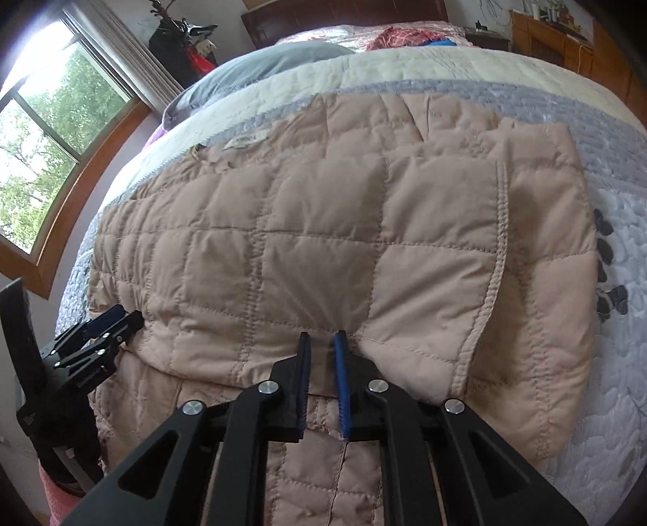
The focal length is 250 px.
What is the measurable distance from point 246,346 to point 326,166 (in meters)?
0.112

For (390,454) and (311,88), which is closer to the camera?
(390,454)

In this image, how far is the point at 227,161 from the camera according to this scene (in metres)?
0.222

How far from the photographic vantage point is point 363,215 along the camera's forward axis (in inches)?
4.59

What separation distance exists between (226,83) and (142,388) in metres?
0.859

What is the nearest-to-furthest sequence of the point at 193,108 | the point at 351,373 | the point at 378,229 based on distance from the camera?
the point at 351,373, the point at 378,229, the point at 193,108

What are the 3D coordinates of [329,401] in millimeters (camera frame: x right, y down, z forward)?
(3, 59, 106)

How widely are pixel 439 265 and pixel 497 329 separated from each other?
1.60 inches

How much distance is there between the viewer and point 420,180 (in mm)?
107

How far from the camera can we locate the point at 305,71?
1.068ft

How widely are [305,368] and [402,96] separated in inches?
9.11

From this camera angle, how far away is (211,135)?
1.041 feet

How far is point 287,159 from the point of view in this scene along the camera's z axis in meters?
0.186

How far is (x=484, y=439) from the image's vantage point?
47mm

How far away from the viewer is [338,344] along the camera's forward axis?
0.107 meters

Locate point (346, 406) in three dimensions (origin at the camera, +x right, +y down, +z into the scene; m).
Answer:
(0.007, 0.042, 0.071)

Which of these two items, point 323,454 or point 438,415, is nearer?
point 438,415
